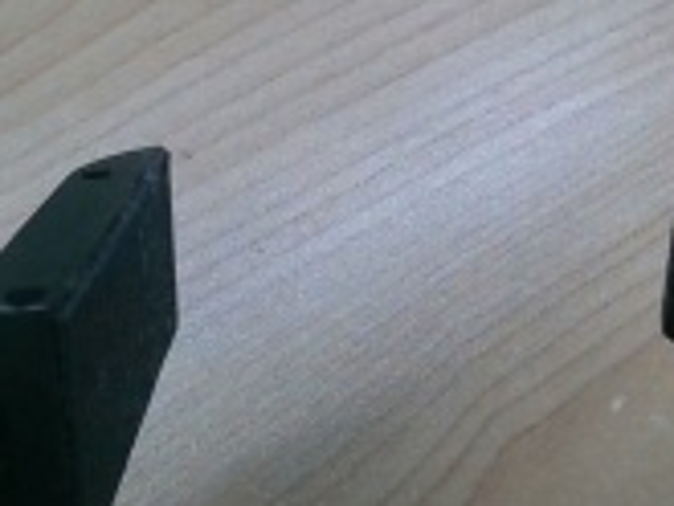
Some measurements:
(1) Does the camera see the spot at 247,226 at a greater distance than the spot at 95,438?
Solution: yes
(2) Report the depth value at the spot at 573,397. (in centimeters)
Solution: 14.4 centimeters
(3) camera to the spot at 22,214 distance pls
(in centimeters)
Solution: 15.2 centimeters
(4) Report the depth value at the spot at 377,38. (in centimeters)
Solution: 17.3 centimeters
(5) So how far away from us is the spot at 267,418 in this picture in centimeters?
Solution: 14.0 centimeters
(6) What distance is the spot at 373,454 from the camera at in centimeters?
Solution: 13.8 centimeters
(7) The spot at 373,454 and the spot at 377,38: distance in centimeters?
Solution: 8.1 centimeters
